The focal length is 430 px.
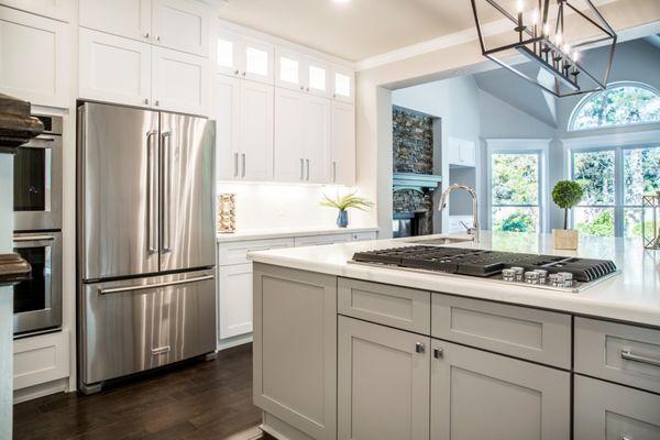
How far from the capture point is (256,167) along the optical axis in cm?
402

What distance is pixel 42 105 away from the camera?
8.44ft

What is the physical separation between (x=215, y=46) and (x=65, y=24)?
106 centimetres

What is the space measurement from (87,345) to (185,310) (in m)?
0.64

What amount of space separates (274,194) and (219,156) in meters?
0.94

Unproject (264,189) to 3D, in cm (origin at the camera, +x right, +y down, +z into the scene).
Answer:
(-68, -31, 446)

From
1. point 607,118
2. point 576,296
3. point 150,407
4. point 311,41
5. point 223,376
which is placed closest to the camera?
point 576,296

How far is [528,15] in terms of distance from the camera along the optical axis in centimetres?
358

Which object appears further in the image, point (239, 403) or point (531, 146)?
point (531, 146)

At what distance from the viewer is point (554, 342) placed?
121 cm

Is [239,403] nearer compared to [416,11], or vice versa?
[239,403]

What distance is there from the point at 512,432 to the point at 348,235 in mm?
3280

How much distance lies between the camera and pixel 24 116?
489 mm

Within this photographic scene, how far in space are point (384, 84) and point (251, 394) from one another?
3.52 metres

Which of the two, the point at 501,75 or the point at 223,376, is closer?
the point at 223,376

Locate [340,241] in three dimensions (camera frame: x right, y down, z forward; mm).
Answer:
(108, 222, 4434)

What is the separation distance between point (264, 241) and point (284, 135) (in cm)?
116

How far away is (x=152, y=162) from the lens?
2.89 meters

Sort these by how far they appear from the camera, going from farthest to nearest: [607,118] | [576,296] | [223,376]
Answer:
[607,118]
[223,376]
[576,296]

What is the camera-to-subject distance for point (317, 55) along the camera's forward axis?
4.55m

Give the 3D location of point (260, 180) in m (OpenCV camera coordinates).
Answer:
(-0.66, -0.37, 4.06)

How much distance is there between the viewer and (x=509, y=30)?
378cm

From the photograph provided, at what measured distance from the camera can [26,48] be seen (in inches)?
98.7
